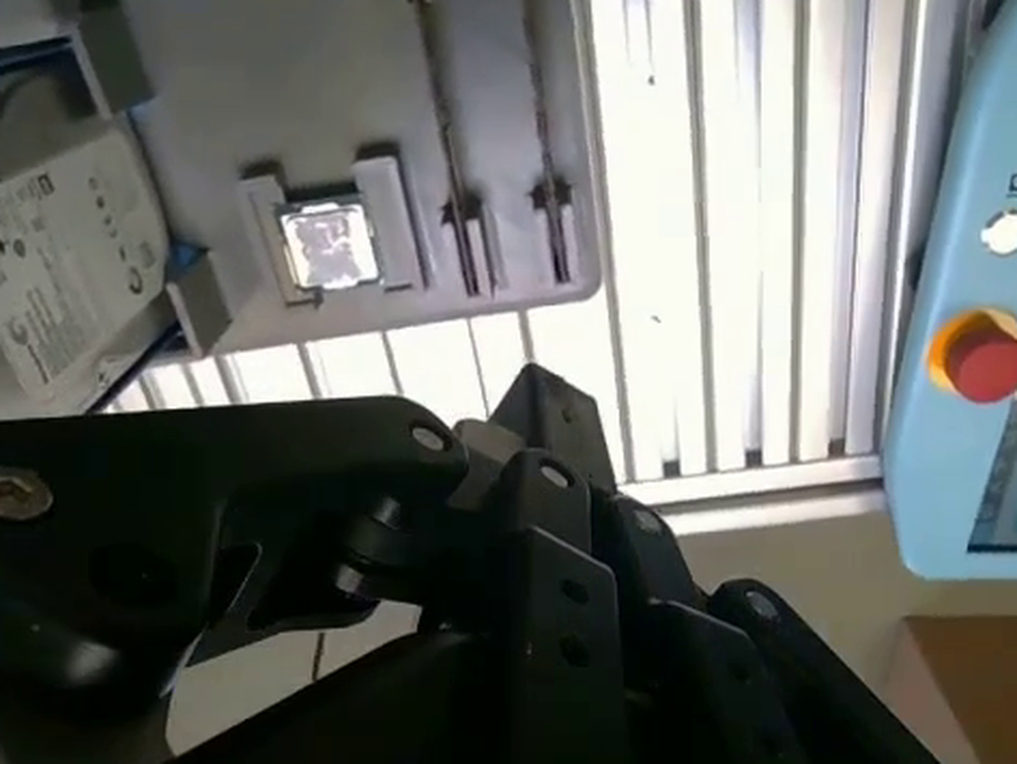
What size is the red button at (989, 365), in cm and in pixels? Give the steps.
Physical size ≈ 3.1 cm
Opposite edges: (958, 334), (1014, 390)
Size in the image = √((1014 − 958)² + (390 − 334)²) = 79 px
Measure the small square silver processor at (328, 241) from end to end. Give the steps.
Physical size ≈ 3.5 cm
Opposite edges: (319, 203), (339, 289)
Size in the image = √((339 − 319)² + (289 − 203)²) = 88 px
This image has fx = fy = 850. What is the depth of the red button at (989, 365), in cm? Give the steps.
Depth = focal length × physical size ÷ size in the image = 850 × 3.1 ÷ 79 = 33.4 cm
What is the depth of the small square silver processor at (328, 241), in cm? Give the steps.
Depth = focal length × physical size ÷ size in the image = 850 × 3.5 ÷ 88 = 33.8 cm
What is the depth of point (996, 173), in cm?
30.7
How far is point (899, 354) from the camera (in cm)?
38.1
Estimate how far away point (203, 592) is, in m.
0.07
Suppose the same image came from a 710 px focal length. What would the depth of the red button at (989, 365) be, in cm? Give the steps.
Depth = focal length × physical size ÷ size in the image = 710 × 3.1 ÷ 79 = 27.9 cm
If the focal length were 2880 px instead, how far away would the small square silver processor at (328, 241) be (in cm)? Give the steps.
Depth = focal length × physical size ÷ size in the image = 2880 × 3.5 ÷ 88 = 114.5 cm
